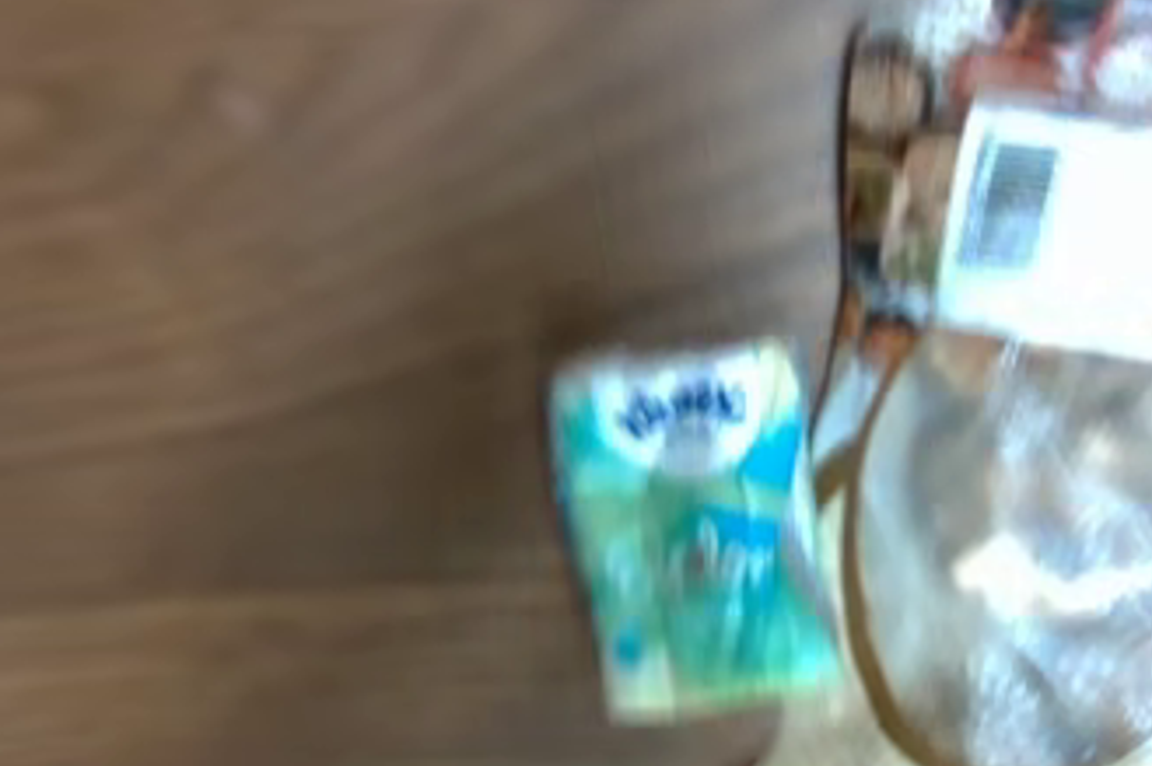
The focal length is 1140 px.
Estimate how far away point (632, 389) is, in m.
0.228
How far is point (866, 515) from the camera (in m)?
0.248
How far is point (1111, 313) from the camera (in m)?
0.202
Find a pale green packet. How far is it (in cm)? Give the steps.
Pixel: (681, 463)
Endpoints: (668, 353), (716, 706)
Size in pixels = √((716 − 668)² + (706 − 353)²) = 356 px
Physical size ≈ 7.3 cm
Distance from the camera = focal length × physical size / size in pixels = 1140 × 7.3 / 356 = 23.4 cm
